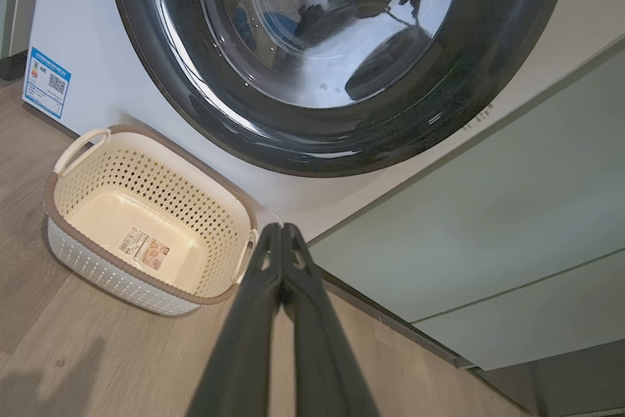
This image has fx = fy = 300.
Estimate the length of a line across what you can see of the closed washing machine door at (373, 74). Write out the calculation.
True size ≈ 45.2 cm
Edge pixels: (148, 74), (515, 74)
Size in pixels = 515 - 148 = 367 px
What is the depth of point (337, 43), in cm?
38.5
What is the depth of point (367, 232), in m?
0.590
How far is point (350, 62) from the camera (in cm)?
39.3
